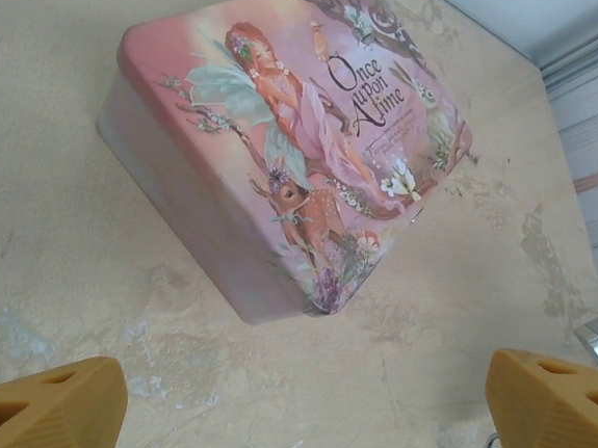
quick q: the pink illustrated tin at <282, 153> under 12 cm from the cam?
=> No
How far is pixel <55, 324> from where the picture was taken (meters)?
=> Close to 0.213 m.
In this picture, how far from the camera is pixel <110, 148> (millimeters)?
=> That's 258 mm.
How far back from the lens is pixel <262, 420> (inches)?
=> Roughly 10.4 in from the viewpoint.
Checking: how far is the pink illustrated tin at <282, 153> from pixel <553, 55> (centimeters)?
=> Around 86.2 cm.
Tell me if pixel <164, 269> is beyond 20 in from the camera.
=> No
